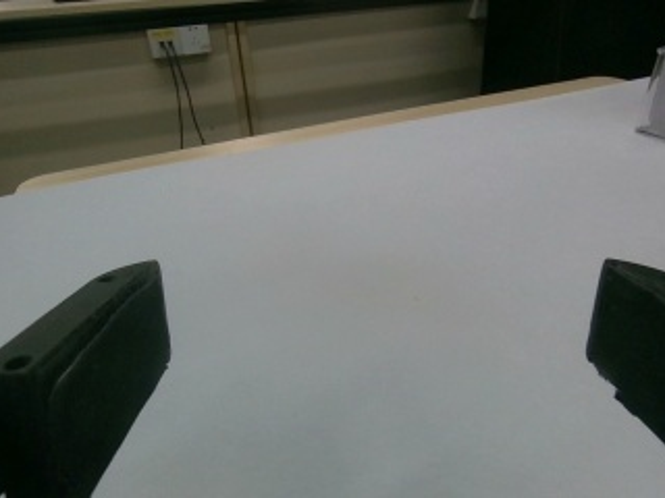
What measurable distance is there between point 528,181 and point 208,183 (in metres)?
0.254

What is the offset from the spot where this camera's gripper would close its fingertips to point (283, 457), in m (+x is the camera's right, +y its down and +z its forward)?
(-0.028, 0.070, 0.054)

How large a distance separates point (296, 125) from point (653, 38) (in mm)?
1058

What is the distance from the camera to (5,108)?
1.201 metres

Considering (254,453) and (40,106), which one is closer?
(254,453)

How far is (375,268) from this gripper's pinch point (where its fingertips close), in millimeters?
150

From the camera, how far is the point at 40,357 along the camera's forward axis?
2.38 inches

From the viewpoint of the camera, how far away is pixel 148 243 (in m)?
0.297

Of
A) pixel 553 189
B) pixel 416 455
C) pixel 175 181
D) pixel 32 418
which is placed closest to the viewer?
pixel 32 418

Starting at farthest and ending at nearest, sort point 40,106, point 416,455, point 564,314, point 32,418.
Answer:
point 40,106 > point 564,314 > point 416,455 > point 32,418

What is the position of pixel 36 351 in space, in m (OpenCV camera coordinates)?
(-0.041, 0.014, 0.062)

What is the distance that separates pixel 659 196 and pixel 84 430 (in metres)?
0.377

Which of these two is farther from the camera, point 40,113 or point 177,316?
point 40,113

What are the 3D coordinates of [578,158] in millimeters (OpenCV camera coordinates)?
(208, -76, 379)

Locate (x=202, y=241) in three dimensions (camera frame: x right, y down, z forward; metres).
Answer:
(-0.085, -0.005, 0.296)

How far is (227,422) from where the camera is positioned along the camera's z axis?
0.597 ft

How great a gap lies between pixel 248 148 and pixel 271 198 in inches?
6.83

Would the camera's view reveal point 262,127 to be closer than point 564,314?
No

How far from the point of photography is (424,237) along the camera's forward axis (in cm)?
28.8

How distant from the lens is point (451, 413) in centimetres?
18.0

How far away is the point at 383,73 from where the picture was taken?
1.667 metres

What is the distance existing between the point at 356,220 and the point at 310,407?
0.501 ft

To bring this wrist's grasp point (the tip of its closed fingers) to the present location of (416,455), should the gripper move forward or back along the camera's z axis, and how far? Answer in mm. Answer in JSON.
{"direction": "forward", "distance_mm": 52}

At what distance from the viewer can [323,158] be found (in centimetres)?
40.2

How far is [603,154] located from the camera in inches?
15.14

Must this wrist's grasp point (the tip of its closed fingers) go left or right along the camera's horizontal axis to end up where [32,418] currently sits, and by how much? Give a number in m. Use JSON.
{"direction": "left", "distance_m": 0.049}

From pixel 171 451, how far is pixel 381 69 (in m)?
1.673
